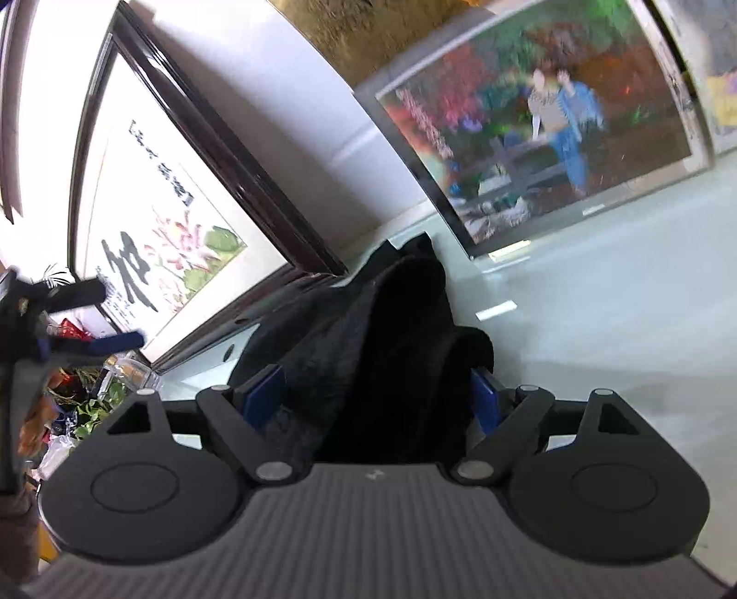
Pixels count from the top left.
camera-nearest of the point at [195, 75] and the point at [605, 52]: The point at [605, 52].
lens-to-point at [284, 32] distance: 272 mm.
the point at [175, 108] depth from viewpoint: 300 mm.
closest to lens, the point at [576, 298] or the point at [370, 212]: The point at [576, 298].
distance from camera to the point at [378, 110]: 209 mm.
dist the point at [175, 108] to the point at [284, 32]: 149 mm.
